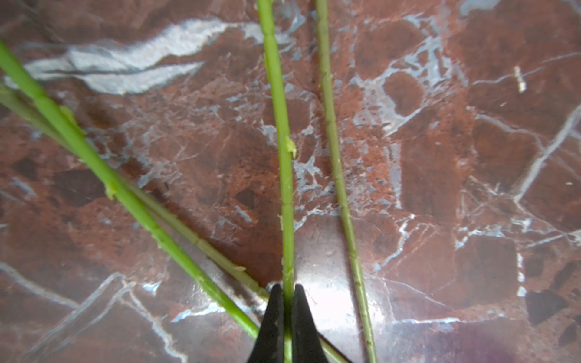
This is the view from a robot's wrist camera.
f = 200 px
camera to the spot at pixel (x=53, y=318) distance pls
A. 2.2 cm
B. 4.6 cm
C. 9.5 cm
C

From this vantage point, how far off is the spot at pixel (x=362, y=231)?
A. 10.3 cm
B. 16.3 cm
A

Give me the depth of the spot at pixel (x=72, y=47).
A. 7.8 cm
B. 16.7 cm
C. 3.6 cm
A

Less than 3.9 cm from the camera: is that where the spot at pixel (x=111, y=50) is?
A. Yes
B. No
B

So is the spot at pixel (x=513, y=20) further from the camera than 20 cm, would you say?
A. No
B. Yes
A

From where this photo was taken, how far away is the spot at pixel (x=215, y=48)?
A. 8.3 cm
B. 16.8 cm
A

